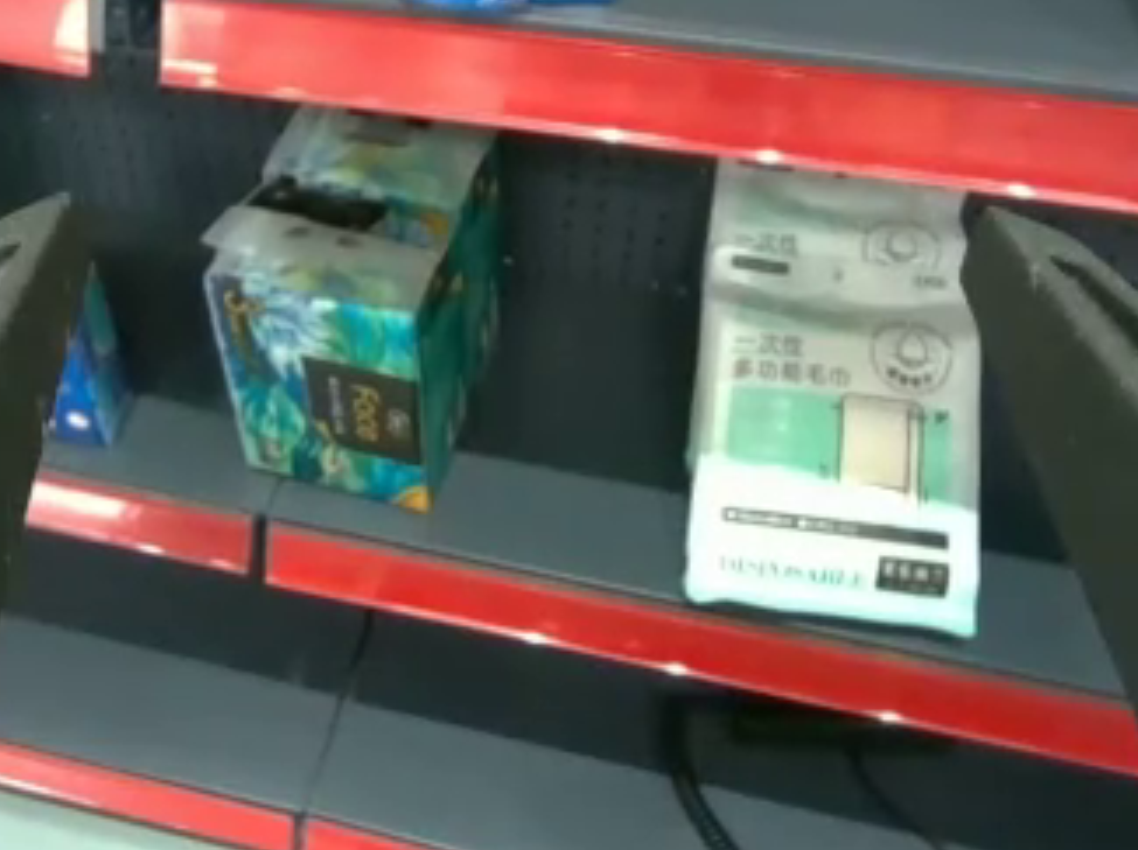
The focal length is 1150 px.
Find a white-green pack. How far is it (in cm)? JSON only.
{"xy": [835, 421], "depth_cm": 69.5}
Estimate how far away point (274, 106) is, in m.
0.803
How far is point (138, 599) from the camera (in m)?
1.030
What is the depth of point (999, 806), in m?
0.943
